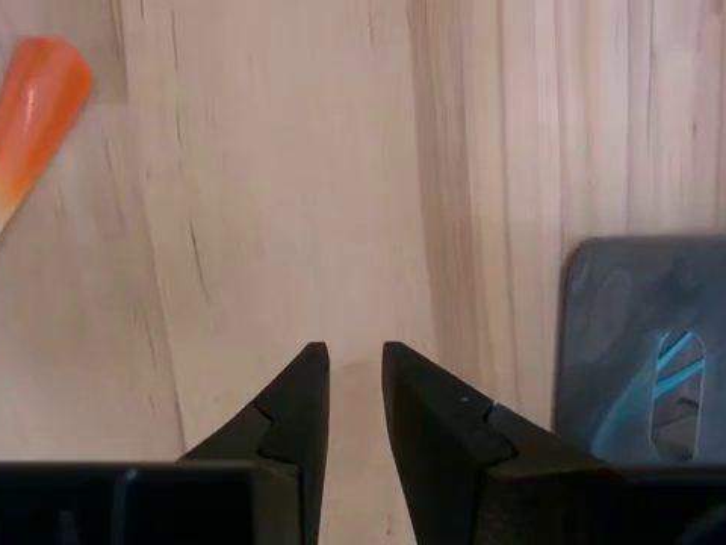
Tell me the sideways distance I'd have to cover to line up with the orange-tipped utensil.
A. 8.8 cm to the left
B. 8.8 cm to the right

A

Tell me the along-axis distance from the gripper's tips to the orange-tipped utensil.
A. 9.9 cm
B. 1.5 cm
C. 2.8 cm
D. 5.2 cm

D

